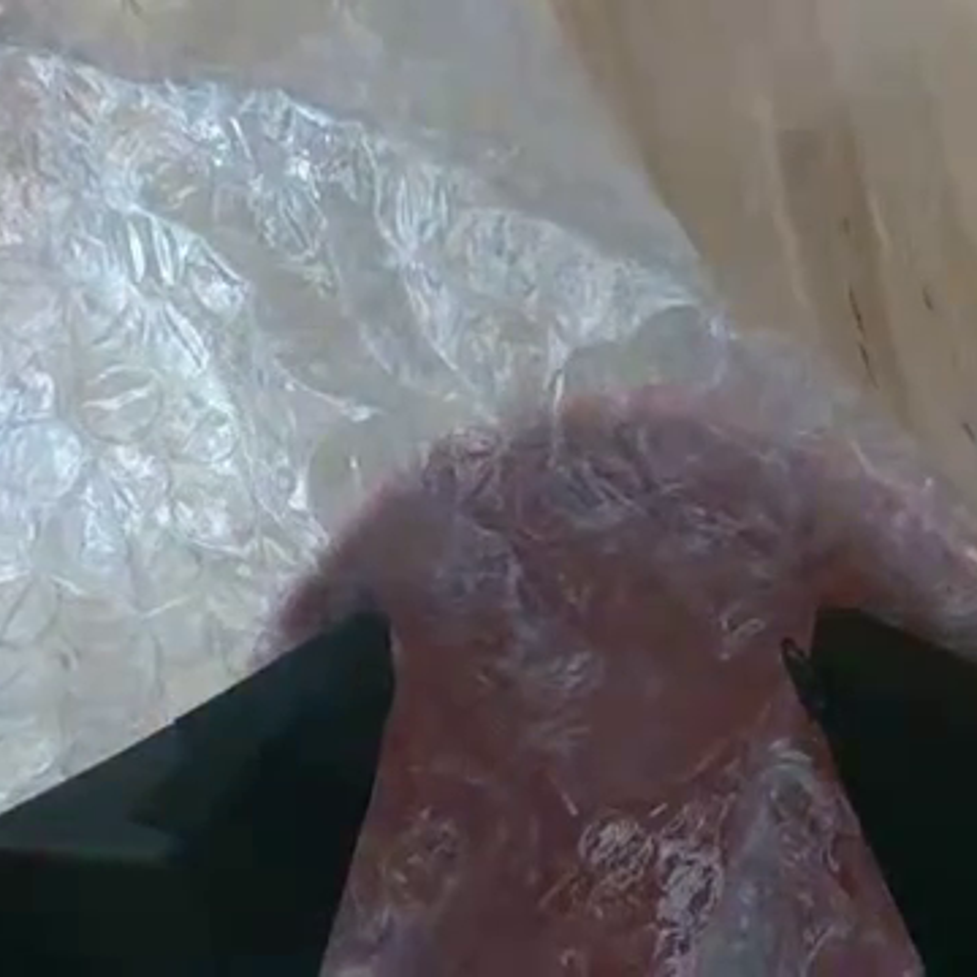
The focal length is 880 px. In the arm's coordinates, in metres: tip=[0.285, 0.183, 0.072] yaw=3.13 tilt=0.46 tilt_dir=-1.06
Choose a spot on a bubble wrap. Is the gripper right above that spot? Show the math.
Bubble wrap: at (275, 356)
Going straight down, the gripper lands at: (653, 594)
Gap right in the image ≈ -0.083 m
Gap up in the image ≈ 0.051 m
Image right, in the arm's axes = (cos(yaw), sin(yaw)) = (cos(3.13), sin(3.13)) = (-1.000, 0.012)
Image up, in the arm's axes = (-sin(yaw), cos(yaw)) = (-0.012, -1.000)
Move = gap right × image right + gap up × image up = -0.083 × (-1.000, 0.012) + 0.051 × (-0.012, -1.000) = (0.082, -0.052) m
Target = tip + move = (0.285, 0.183) + (0.082, -0.052) = (0.367, 0.131) m
Length of the move = √(0.082² + (-0.052)²) = 0.097 m
Lined up (within 0.02 m)? 0.097 ≥ 0.02, so no
